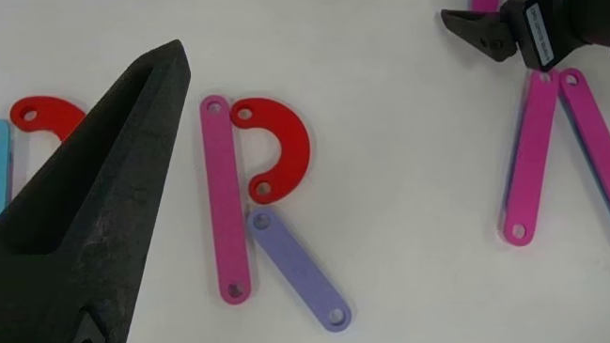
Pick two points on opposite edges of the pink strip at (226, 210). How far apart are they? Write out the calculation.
Physical span ≈ 12.9 cm
Endpoints: (213, 95), (237, 303)
Span in pixels = sqrt((237 - 213)^2 + (303 - 95)^2) = 209 px
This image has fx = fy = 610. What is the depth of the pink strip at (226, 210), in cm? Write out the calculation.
Depth = focal length * physical span / span in pixels = 610 * 12.9 / 209 = 37.7 cm
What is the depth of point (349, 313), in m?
0.355
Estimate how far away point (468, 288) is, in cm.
37.8
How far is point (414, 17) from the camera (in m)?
0.453
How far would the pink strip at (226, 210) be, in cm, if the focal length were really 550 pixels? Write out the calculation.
Depth = focal length * physical span / span in pixels = 550 * 12.9 / 209 = 33.9 cm
